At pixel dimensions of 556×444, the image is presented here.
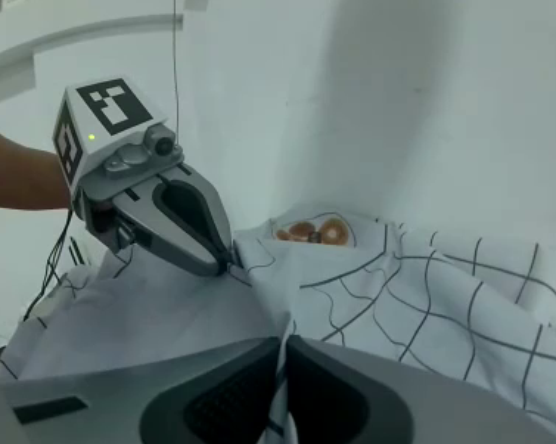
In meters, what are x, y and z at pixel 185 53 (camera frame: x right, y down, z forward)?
(-0.423, -0.759, 0.842)

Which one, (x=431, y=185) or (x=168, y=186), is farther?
(x=431, y=185)

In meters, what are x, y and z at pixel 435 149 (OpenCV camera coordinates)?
(0.214, -0.101, 0.258)

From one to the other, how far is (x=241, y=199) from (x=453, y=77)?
2.348 feet

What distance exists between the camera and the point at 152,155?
189mm

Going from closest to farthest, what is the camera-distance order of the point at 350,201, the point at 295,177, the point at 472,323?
the point at 472,323, the point at 350,201, the point at 295,177

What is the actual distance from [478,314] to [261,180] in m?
0.610

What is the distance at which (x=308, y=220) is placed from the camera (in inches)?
17.77

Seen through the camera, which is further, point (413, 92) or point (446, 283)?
point (413, 92)

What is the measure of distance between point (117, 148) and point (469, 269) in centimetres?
38.6

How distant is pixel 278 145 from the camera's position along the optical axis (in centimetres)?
56.5

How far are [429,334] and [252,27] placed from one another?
2.525 ft

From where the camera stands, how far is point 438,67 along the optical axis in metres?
0.218

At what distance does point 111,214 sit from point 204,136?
89.1 cm

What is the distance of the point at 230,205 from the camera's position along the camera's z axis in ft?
2.981

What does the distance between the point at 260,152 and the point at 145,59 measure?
74.1cm

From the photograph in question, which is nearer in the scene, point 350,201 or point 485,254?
point 485,254

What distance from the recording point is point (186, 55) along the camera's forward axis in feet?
2.773

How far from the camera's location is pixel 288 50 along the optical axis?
438mm

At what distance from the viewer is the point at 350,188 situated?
1.341ft

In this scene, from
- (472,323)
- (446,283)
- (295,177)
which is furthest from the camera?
(295,177)

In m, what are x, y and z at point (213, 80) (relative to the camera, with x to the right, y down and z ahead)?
(-0.256, -0.554, 0.782)

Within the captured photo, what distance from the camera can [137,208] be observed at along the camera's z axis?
17.1 centimetres
